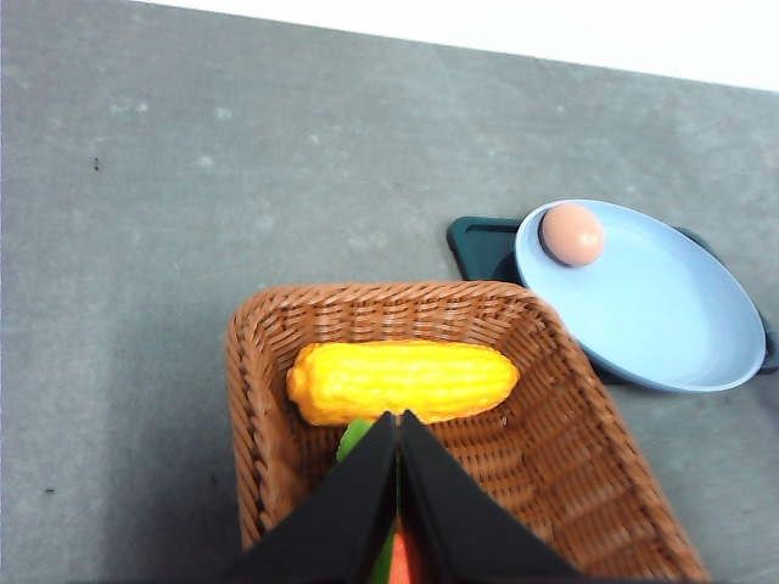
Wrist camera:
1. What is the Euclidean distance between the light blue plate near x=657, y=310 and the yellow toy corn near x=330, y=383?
32.3 cm
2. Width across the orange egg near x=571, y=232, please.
5.1 cm
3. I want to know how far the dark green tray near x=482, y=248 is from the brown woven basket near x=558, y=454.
20.3 cm
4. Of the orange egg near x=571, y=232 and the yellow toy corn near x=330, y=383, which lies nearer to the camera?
the yellow toy corn
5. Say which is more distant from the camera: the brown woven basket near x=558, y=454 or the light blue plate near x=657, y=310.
the light blue plate
